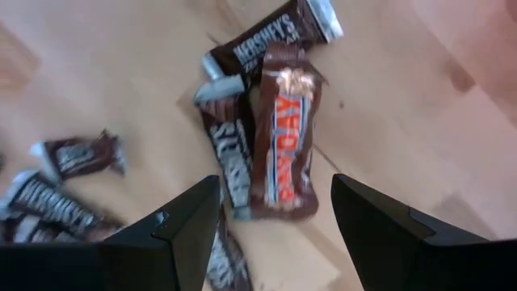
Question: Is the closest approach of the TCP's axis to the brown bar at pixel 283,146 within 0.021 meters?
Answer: yes

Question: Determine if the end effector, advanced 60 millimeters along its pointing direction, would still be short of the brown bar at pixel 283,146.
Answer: no

